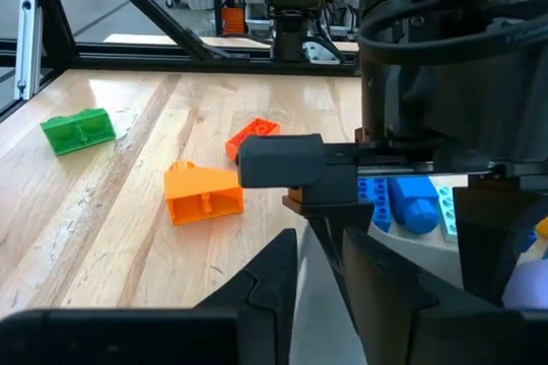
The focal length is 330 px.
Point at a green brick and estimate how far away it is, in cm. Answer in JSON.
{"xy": [74, 132], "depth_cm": 34.8}
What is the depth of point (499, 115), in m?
0.101
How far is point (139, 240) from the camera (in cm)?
26.7
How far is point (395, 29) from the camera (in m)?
0.136
